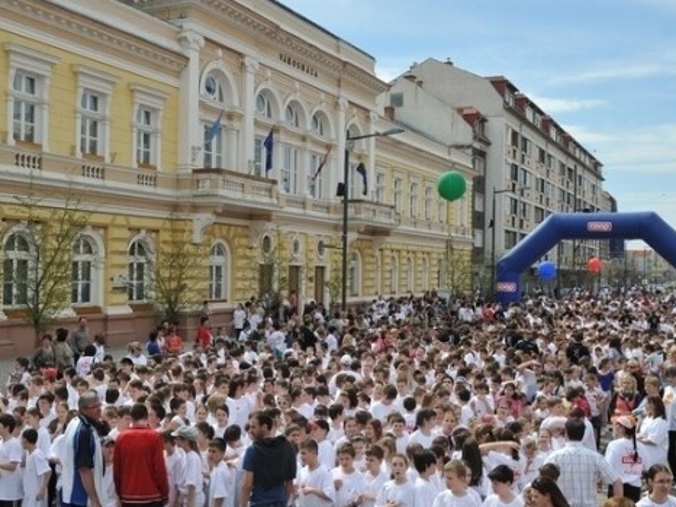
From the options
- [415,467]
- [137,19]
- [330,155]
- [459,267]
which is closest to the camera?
[415,467]

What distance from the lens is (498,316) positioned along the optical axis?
92.3 feet

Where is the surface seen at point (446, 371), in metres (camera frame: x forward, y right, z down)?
(13.77, 1.91, 2.09)

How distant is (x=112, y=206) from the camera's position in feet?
80.6

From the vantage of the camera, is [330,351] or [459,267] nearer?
[330,351]

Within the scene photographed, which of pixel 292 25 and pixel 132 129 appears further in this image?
pixel 292 25

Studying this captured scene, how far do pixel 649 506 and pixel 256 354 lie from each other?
1236 cm

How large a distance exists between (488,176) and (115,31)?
44.0m

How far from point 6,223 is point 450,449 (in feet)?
53.2

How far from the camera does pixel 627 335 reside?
59.3 feet

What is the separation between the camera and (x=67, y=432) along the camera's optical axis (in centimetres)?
786

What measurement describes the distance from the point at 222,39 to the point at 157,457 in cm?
2322

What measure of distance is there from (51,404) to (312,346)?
10.2 m

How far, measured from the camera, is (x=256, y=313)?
25632mm

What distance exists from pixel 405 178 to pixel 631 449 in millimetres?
38606

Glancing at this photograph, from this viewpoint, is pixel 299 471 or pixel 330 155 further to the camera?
pixel 330 155

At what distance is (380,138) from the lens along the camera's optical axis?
42.0 meters

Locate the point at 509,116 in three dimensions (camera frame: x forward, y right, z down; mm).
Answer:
(65437, 14372, -11451)

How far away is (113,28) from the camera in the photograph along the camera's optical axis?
24.3 meters

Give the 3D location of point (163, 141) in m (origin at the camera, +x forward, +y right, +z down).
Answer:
(26.93, -5.90, -3.79)

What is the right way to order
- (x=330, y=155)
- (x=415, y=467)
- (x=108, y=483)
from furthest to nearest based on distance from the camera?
1. (x=330, y=155)
2. (x=108, y=483)
3. (x=415, y=467)

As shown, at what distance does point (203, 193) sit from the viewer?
26.9m

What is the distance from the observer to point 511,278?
2968 cm
